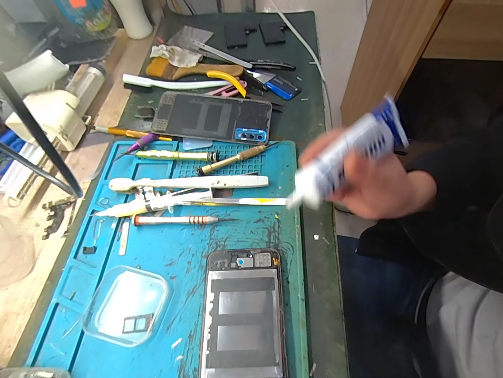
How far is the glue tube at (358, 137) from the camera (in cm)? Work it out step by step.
Edge pixels: (288, 208), (399, 117)
True span parallel to the image plane ≈ 11.7 cm
Span in pixels = √((399 - 288)² + (208 - 117)²) = 144 px
Focal length ≈ 240 px
Depth = focal length · true span / span in pixels = 240 · 11.7 / 144 = 19.5 cm
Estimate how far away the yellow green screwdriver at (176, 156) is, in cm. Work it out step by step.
Edge pixels: (135, 154), (218, 156)
True span parallel to the image plane ≈ 10.5 cm
Span in pixels = √((218 - 135)² + (156 - 154)²) = 83 px
Depth = focal length · true span / span in pixels = 240 · 10.5 / 83 = 30.4 cm
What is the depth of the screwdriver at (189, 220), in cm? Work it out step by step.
Edge pixels: (132, 220), (235, 220)
True span parallel to the image plane ≈ 11.6 cm
Span in pixels = 235 - 132 = 103 px
Depth = focal length · true span / span in pixels = 240 · 11.6 / 103 = 27.0 cm
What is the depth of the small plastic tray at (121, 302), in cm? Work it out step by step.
Edge pixels: (140, 270), (112, 343)
True span parallel to the image plane ≈ 7.4 cm
Span in pixels = √((140 - 112)² + (343 - 270)²) = 78 px
Depth = focal length · true span / span in pixels = 240 · 7.4 / 78 = 22.8 cm
